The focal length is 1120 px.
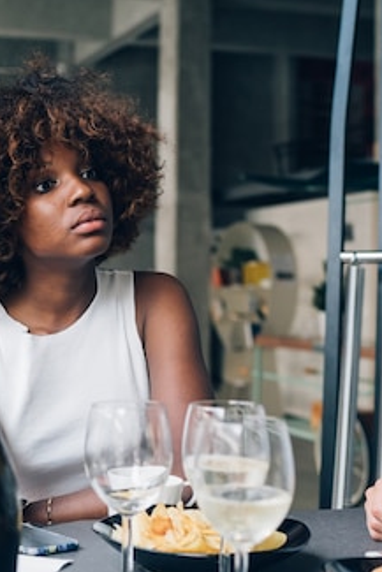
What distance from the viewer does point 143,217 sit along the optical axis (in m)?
2.45

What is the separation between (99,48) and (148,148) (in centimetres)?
1048

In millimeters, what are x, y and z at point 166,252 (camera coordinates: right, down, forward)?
(-231, -311, 10509)

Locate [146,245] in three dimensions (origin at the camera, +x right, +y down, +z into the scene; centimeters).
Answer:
(-59, -54, 1500)

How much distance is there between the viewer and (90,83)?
2.33 m

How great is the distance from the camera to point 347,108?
217cm

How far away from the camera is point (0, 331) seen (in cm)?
211

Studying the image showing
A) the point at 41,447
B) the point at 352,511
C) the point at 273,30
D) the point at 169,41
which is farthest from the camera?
the point at 273,30

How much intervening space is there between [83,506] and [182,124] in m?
8.77

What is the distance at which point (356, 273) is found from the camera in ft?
7.10

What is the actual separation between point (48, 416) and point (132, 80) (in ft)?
39.4

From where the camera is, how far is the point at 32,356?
81.9 inches

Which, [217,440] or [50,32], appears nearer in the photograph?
[217,440]

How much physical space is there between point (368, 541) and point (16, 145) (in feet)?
3.32

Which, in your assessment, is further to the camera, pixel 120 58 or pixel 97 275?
pixel 120 58

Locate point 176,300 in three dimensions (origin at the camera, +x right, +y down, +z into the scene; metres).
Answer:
(-0.03, 0.03, 2.23)

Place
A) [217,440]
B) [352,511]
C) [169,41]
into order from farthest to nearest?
[169,41], [352,511], [217,440]

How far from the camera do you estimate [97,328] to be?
2147 millimetres

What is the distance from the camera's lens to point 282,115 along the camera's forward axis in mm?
14139

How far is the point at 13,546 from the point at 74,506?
813 mm

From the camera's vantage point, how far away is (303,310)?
1115 cm

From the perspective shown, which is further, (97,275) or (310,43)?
(310,43)

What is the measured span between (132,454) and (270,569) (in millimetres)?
292
